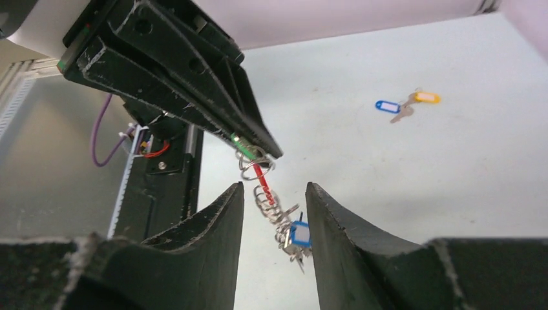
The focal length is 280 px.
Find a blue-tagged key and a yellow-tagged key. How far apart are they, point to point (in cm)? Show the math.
Blue-tagged key: pixel (389, 106), depth ≈ 53.7 cm
Yellow-tagged key: pixel (425, 97), depth ≈ 53.4 cm
Gap in the image plane ≈ 7.2 cm
Depth gap = 53.7 - 53.4 = 0.3 cm
Distance = sqrt(gap in the image plane^2 + depth gap^2) = sqrt(7.2^2 + 0.3^2) = 7.2 cm
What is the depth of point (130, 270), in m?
0.04
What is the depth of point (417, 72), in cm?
57.8
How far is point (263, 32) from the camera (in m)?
0.73
